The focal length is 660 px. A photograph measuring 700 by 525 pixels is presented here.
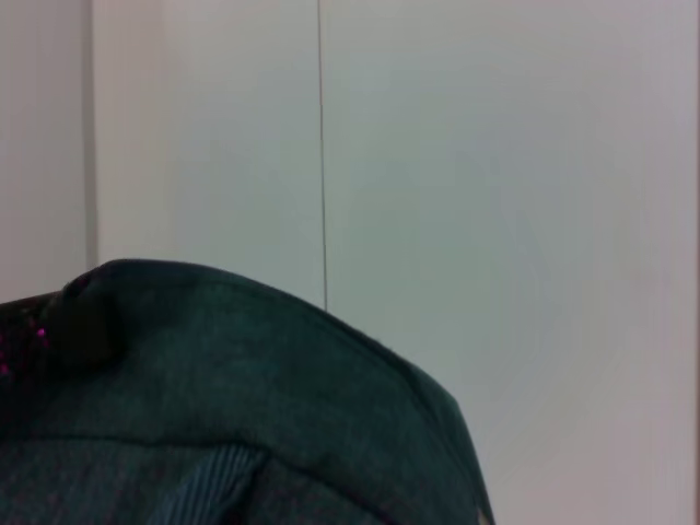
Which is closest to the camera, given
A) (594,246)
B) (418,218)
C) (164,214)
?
(594,246)

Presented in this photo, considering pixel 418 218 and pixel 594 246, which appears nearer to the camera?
pixel 594 246

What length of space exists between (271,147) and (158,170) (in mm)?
314

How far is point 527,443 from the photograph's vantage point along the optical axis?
502mm

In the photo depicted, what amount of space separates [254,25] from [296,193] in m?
0.206

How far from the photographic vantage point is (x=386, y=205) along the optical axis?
1.986ft

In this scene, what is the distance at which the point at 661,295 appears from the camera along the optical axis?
1.375 ft

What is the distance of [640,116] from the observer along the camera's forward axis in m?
0.421

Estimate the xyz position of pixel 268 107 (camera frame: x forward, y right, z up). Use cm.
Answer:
(74.9, -10.0, 17.8)

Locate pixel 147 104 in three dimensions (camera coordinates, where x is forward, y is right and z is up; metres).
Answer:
(1.002, -0.316, 0.241)

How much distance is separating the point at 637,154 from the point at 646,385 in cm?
14.8

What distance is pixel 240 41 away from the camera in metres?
0.785

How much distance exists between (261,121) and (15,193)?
669mm

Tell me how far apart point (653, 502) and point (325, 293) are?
36.5 centimetres

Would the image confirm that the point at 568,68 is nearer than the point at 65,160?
Yes

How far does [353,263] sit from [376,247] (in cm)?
3.8

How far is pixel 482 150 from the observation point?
0.516m

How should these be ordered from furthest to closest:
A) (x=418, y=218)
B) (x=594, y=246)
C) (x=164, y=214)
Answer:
(x=164, y=214) > (x=418, y=218) > (x=594, y=246)

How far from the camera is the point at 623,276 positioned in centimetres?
43.6

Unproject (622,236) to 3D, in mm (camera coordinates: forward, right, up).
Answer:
(435, 173, 18)

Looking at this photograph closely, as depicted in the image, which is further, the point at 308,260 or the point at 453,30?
the point at 308,260

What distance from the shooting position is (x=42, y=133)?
1214mm

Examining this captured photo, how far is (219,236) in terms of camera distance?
85.8cm
